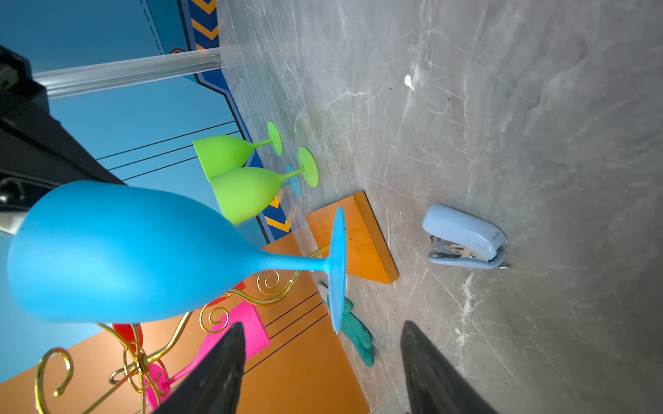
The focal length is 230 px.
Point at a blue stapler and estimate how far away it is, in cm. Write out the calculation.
Location: (475, 250)
Opposite edges: (462, 266), (469, 214)
Apparent size = sqrt((469 - 462)**2 + (266 - 214)**2) = 52 px
Physical size ~ 4.0 cm
Depth = focal length * physical size / apparent size = 230 * 4.0 / 52 = 17.7 cm
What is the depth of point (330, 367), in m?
0.73
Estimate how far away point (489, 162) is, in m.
0.17
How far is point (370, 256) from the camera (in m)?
0.32
